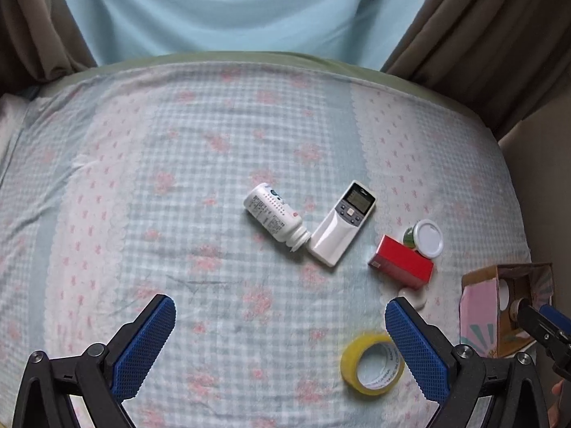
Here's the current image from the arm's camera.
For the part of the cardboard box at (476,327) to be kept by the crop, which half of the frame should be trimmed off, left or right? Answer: Left.
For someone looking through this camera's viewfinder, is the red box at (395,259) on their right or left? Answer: Right.
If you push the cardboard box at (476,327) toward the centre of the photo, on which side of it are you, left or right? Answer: Right.
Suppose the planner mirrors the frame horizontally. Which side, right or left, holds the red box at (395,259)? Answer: Left.
